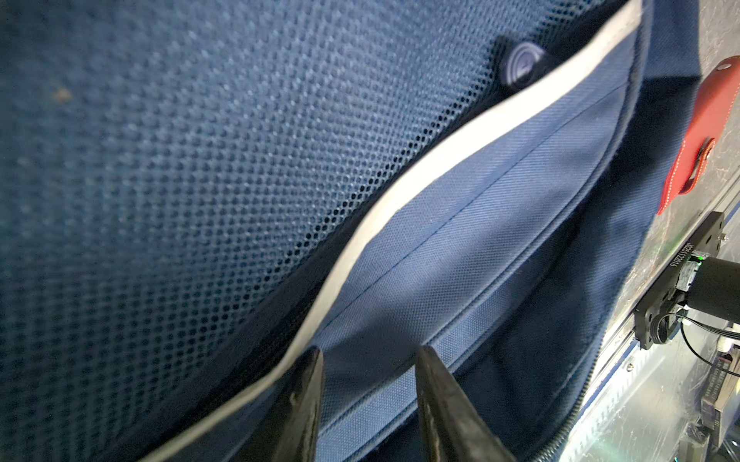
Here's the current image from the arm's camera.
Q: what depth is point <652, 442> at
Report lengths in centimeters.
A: The depth is 41.2cm.
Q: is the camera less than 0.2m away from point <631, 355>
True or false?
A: false
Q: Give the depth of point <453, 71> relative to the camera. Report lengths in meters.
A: Depth: 0.072m.
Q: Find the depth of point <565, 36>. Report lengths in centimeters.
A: Approximately 7.7cm.
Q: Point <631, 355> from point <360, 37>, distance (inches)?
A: Best guess: 17.8in.
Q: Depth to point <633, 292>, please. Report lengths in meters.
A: That's 0.286m.
